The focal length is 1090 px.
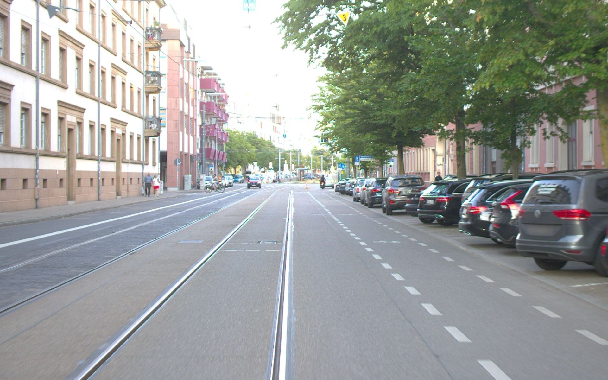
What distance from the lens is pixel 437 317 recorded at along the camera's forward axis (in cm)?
1157

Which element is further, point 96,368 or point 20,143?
point 20,143

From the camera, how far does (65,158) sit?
48.9m

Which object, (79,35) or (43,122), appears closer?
(43,122)

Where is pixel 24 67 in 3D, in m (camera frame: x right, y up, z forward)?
(-10.62, 4.50, 41.51)

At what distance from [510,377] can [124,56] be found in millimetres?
58890

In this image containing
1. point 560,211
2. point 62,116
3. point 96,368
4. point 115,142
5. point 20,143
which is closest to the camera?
point 96,368

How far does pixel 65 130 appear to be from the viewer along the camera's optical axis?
48752 mm

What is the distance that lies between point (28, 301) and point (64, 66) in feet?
123

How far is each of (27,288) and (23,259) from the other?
199 inches

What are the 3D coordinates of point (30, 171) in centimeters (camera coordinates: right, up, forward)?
(-1069, 57, 4272)

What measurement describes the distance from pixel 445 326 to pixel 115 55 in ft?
173

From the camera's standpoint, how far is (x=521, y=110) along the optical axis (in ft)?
92.4

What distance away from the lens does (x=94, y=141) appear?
2192 inches

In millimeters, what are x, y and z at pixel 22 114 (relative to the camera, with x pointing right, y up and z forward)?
(-10685, 2728, 41472)

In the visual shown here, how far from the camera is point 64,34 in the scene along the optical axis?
159 feet

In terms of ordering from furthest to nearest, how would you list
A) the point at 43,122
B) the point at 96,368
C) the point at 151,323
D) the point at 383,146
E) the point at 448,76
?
the point at 383,146
the point at 43,122
the point at 448,76
the point at 151,323
the point at 96,368

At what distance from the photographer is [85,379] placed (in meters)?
7.81

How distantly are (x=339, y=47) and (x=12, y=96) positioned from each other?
40.2 feet

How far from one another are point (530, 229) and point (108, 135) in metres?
44.9

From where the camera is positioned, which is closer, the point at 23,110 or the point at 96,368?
the point at 96,368

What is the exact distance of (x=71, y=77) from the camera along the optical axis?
51058 millimetres

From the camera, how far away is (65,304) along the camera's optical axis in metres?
12.1
